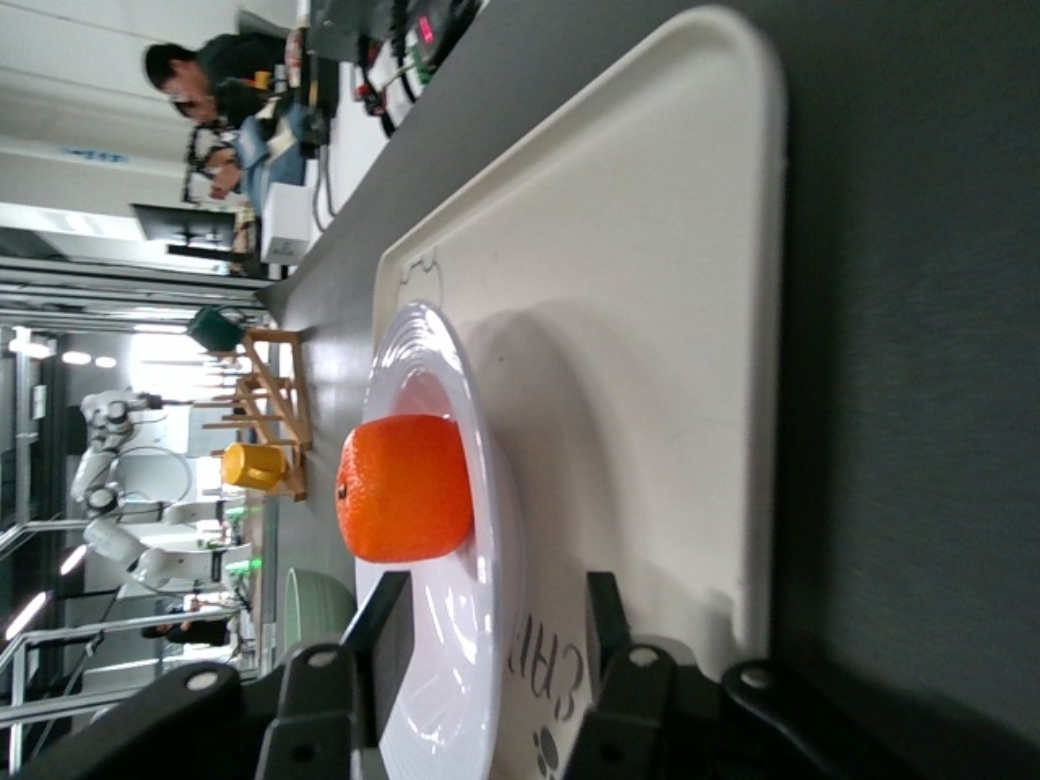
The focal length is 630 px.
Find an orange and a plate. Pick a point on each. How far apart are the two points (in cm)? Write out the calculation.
Orange: pixel (402, 480), depth ≈ 26.2 cm
Plate: pixel (416, 738), depth ≈ 26.0 cm
Offset in the image plane ≈ 10.8 cm
Depth offset = 26.2 − 26.0 = 0.2 cm
Distance = √(offset in the image plane² + depth offset²) = √(10.8² + 0.2²) = 10.8 cm
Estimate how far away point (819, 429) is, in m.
0.129
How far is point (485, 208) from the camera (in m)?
0.304
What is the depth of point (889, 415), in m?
0.115
